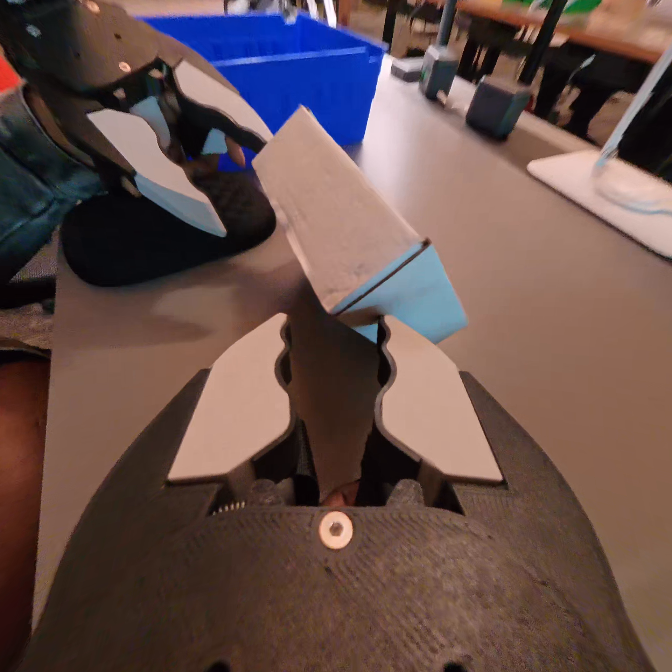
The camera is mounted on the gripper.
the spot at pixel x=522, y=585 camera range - 44 mm
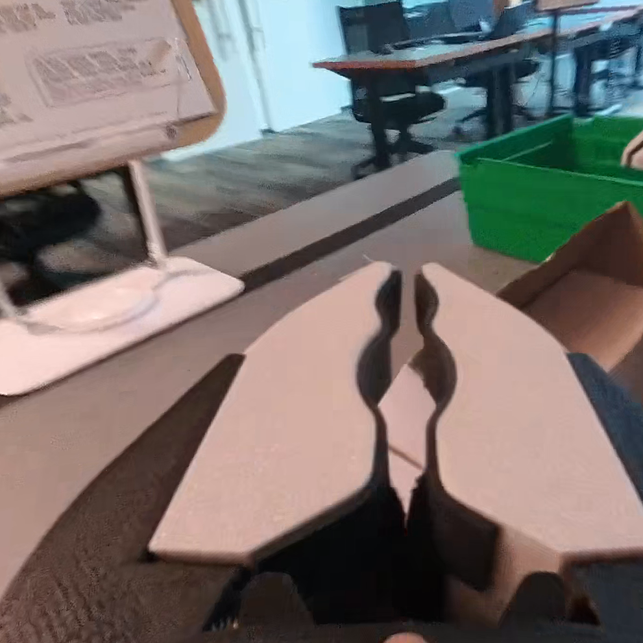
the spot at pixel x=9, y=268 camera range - 2828 mm
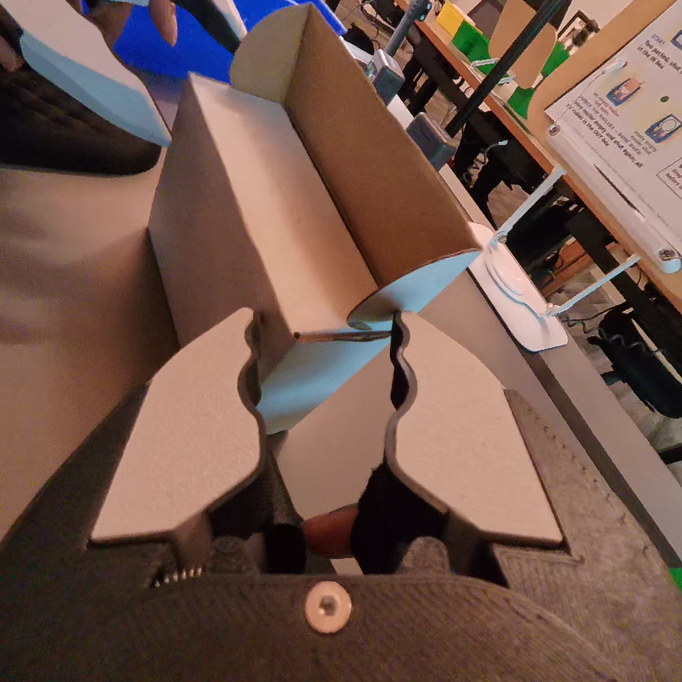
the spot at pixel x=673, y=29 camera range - 420 mm
